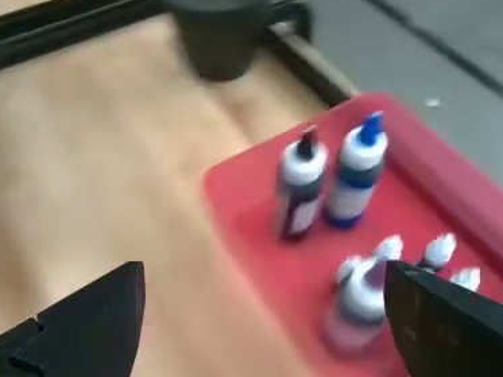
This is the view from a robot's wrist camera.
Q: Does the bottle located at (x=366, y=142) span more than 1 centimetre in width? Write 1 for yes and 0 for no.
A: 1
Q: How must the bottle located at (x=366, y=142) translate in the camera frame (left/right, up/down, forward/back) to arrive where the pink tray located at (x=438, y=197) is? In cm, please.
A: 8.5 to the right; 3.6 down; 7.4 forward
